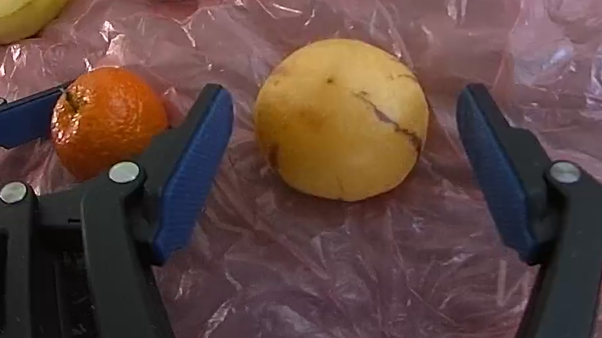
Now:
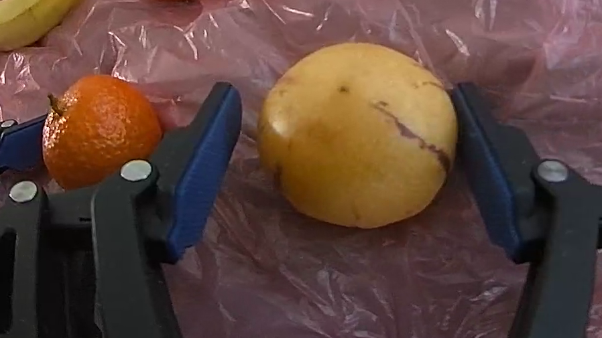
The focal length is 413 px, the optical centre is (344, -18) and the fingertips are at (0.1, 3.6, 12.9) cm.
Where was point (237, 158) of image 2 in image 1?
[235, 141]
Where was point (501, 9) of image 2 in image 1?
[470, 7]
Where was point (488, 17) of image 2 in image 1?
[459, 15]
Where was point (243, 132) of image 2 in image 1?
[238, 121]
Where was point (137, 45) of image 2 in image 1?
[135, 34]
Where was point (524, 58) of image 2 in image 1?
[489, 51]
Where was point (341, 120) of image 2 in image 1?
[328, 107]
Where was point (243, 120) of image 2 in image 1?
[236, 114]
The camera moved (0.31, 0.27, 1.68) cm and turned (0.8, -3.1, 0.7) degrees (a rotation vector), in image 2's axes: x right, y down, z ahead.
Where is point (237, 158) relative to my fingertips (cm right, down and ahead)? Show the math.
Same point in image 1: (235, 141)
Lens distortion: significant, but it mostly cancels in the depth
With the camera's turn undone = (235, 141) rotated by (-0.8, 3.1, -0.7) degrees = (260, 147)
Disparity in x = 260 - 237 = 23 px
Pixels from centre = 260 - 344 = -84 px
Depth = (focal length · move right - pixels from centre · move ahead) / disparity = (413 · 0.31 - (-84) · 1.68) / 23 = (128.03 - (-141.12)) / 23 = 269.15 / 23 = 11.7 cm
Right of the camera ≈ -3.3 cm
Down from the camera ≈ 5.5 cm
From the fingertips = (right, down, depth) - fingertips = (-3.3, 5.5, 11.7) - (0.1, 3.6, 12.9) = (-3.4, 1.9, -1.2) cm
Between the fingers? maybe
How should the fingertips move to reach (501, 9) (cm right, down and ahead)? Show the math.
Same point in image 1: (470, 7)
Lens distortion: small
With the camera's turn undone = (470, 7) rotated by (-0.8, 3.1, -0.7) degrees = (495, 12)
Disparity in x = 495 - 501 = -6 px, too small to triangulate
Depth by eye ≈ 12.4 cm
Right of the camera ≈ 5.0 cm
Down from the camera ≈ 0.9 cm
From the fingertips = (right, down, depth) - fingertips = (5.0, 0.9, 12.4) - (0.1, 3.6, 12.9) = (4.9, -2.7, -0.5) cm
Between the fingers? no
